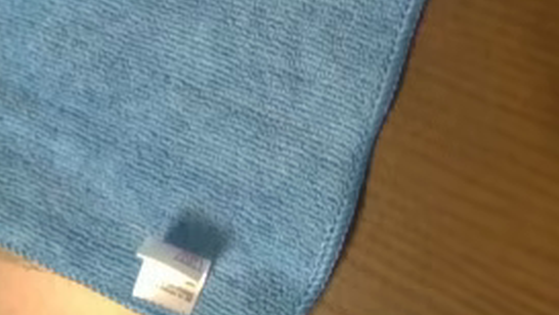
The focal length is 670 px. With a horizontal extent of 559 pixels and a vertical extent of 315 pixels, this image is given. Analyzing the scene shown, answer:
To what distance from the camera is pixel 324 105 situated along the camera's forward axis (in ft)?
0.659

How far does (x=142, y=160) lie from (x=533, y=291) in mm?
119

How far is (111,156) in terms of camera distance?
215mm

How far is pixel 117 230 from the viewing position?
0.217 metres

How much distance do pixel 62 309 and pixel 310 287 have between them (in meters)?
0.088

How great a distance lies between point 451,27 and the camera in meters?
0.193

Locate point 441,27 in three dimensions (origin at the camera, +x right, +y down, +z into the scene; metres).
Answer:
(0.044, -0.036, 0.194)

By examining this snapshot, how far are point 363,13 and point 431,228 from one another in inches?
2.53

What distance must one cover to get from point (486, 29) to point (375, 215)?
60 millimetres

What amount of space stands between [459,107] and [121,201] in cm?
10.7

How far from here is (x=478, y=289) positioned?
7.86 inches

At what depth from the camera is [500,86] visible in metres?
0.193

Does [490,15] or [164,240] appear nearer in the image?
[490,15]

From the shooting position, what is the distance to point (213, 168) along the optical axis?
209 mm

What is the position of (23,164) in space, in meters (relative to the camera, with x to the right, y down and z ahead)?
(-0.089, 0.003, 0.220)

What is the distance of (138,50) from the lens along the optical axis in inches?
8.28

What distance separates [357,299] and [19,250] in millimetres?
115

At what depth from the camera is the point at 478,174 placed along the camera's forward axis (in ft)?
0.644

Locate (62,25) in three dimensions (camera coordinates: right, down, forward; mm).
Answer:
(-73, -45, 214)
